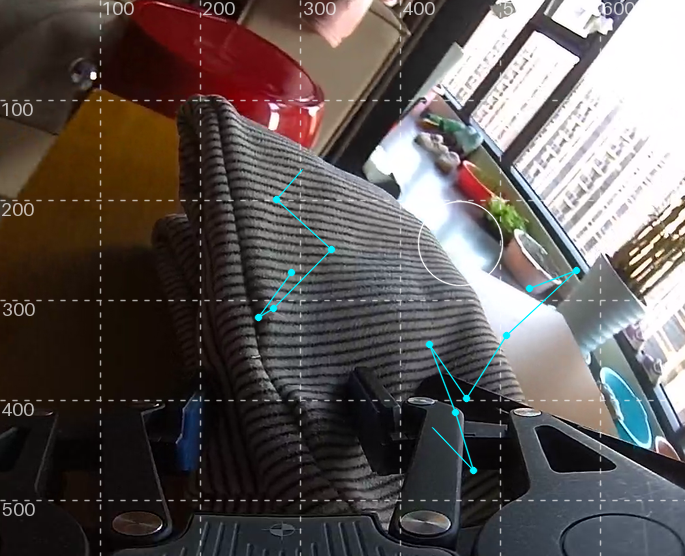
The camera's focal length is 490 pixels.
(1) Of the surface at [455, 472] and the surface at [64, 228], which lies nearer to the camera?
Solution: Closer: the surface at [455, 472]
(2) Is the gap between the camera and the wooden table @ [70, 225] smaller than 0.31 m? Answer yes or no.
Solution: yes
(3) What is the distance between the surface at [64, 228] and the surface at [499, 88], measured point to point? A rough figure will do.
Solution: approx 3.44 m
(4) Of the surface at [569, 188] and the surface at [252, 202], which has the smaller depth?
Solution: the surface at [252, 202]
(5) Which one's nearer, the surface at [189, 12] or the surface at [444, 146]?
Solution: the surface at [189, 12]
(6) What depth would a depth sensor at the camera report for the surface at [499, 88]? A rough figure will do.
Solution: Roughly 3.13 m.
